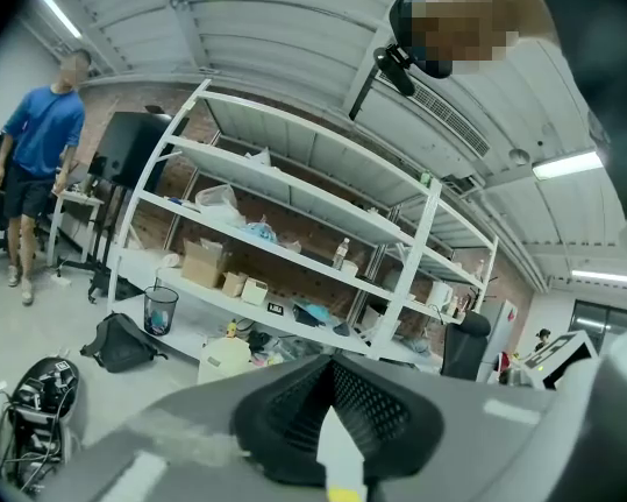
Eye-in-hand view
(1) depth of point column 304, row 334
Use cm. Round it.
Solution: 99
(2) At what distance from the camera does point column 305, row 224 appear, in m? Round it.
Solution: 1.60
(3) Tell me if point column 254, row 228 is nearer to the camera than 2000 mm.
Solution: Yes
